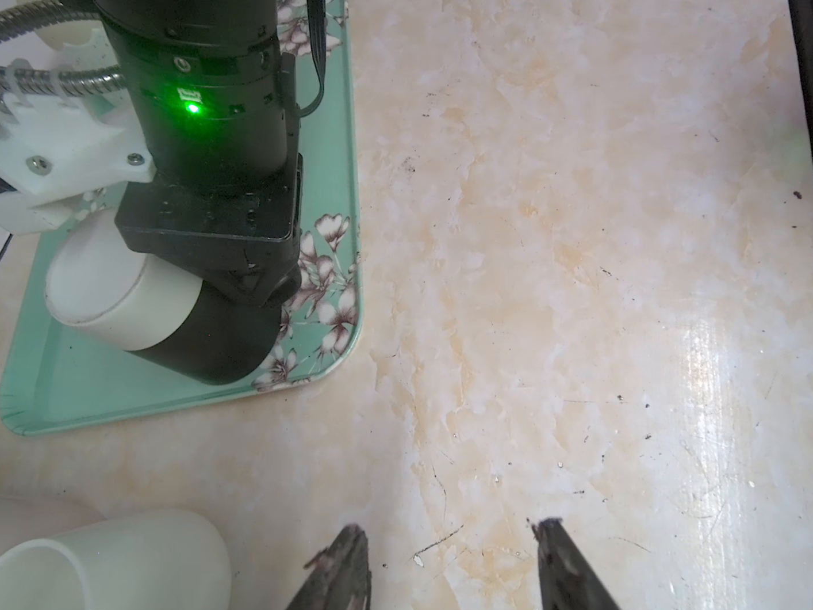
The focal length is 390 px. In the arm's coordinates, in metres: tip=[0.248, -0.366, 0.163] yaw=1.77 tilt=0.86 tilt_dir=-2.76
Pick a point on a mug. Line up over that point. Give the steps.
Mug: at (121, 300)
Going straight down, the gripper lands at: (494, 515)
Gap right in the image ≈ -0.172 m
Gap up in the image ≈ 0.098 m
Image right, in the arm's axes = (cos(yaw), sin(yaw)) = (cos(1.77), sin(1.77)) = (-0.198, 0.980)
Image up, in the arm's axes = (-sin(yaw), cos(yaw)) = (-0.980, -0.198)
Move = gap right × image right + gap up × image up = -0.172 × (-0.198, 0.980) + 0.098 × (-0.980, -0.198) = (-0.062, -0.188) m
New position = tip + move = (0.248, -0.366) + (-0.062, -0.188) = (0.186, -0.554) m
Length of the move = √((-0.062)² + (-0.188)²) = 0.198 m
Lined up already (within 0.02 m)? 0.198 ≥ 0.02, so no
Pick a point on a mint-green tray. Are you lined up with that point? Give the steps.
Mint-green tray: at (127, 392)
Going straight down, the gripper lands at: (494, 515)
Gap right in the image ≈ -0.282 m
Gap up in the image ≈ 0.082 m
Image right, in the arm's axes = (cos(yaw), sin(yaw)) = (cos(1.77), sin(1.77)) = (-0.198, 0.980)
Image up, in the arm's axes = (-sin(yaw), cos(yaw)) = (-0.980, -0.198)
Move = gap right × image right + gap up × image up = -0.282 × (-0.198, 0.980) + 0.082 × (-0.980, -0.198) = (-0.025, -0.293) m
New position = tip + move = (0.248, -0.366) + (-0.025, -0.293) = (0.223, -0.659) m
Length of the move = √((-0.025)² + (-0.293)²) = 0.294 m
Lined up (within 0.02 m)? 0.294 ≥ 0.02, so no
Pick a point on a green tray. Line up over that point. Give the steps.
Green tray: at (66, 389)
Going straight down, the gripper lands at: (494, 515)
Gap right in the image ≈ -0.342 m
Gap up in the image ≈ 0.087 m
Image right, in the arm's axes = (cos(yaw), sin(yaw)) = (cos(1.77), sin(1.77)) = (-0.198, 0.980)
Image up, in the arm's axes = (-sin(yaw), cos(yaw)) = (-0.980, -0.198)
Move = gap right × image right + gap up × image up = -0.342 × (-0.198, 0.980) + 0.087 × (-0.980, -0.198) = (-0.018, -0.352) m
New position = tip + move = (0.248, -0.366) + (-0.018, -0.352) = (0.230, -0.718) m
Length of the move = √((-0.018)² + (-0.352)²) = 0.352 m
Lined up already (within 0.02 m)? 0.352 ≥ 0.02, so no
